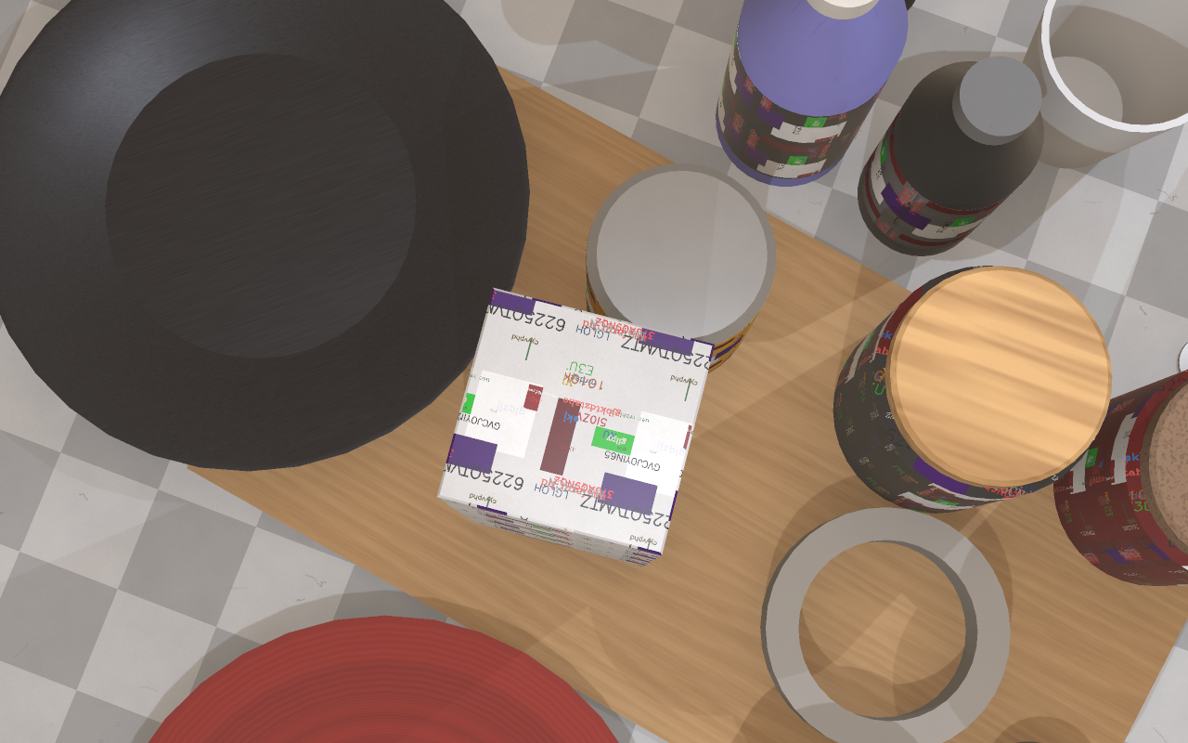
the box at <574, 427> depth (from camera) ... 59.3 centimetres
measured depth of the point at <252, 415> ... 77.8 centimetres
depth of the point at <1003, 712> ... 77.6 centimetres
